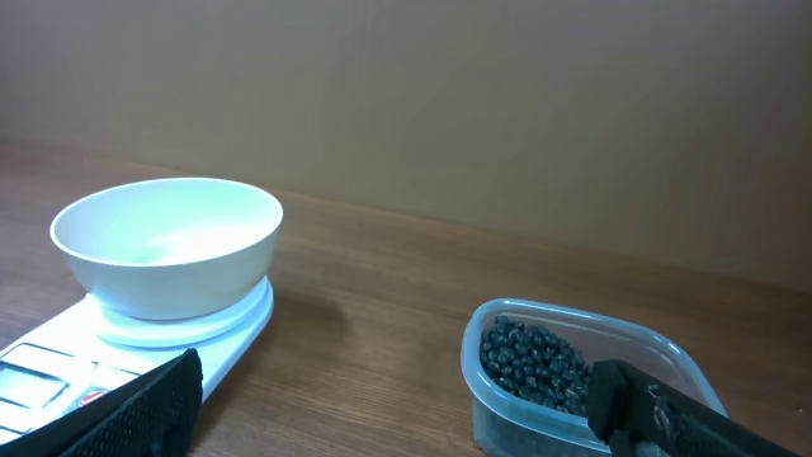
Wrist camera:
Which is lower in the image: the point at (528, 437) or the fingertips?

the point at (528, 437)

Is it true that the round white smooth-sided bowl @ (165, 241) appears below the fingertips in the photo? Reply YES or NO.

NO

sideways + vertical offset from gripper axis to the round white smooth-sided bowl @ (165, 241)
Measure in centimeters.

23.1 cm left, then 10.6 cm down

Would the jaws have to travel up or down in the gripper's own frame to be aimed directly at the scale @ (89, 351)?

down

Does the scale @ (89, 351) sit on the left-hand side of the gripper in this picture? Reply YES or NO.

YES

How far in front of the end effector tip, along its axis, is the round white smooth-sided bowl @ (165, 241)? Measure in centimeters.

around 28.1 cm

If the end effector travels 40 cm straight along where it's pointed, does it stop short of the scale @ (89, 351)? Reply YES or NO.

NO

